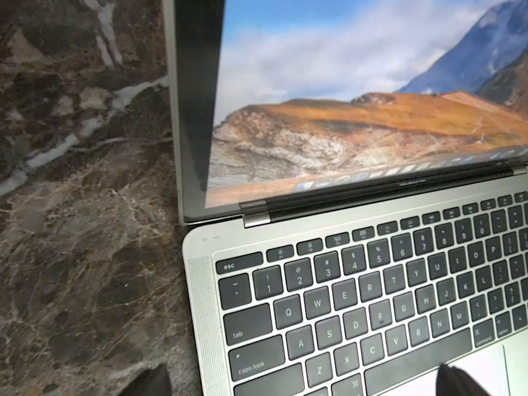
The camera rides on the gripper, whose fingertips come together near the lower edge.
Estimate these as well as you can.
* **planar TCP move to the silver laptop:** right 0.028 m, then up 0.061 m
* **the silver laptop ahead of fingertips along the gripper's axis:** 0.062 m
